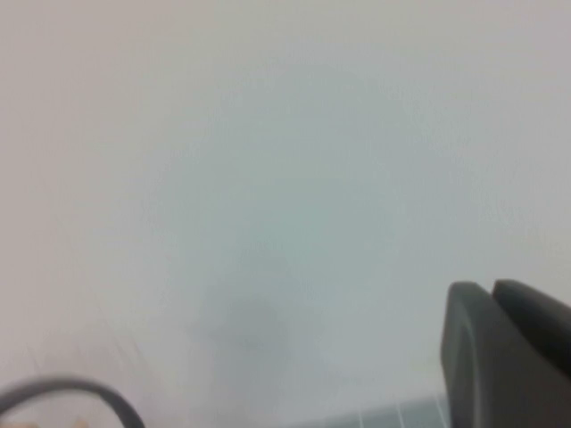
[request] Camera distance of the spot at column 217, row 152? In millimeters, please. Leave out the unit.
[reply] 322
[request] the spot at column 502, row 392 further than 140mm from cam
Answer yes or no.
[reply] No.
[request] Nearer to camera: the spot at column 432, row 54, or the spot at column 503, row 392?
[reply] spot at column 503, row 392
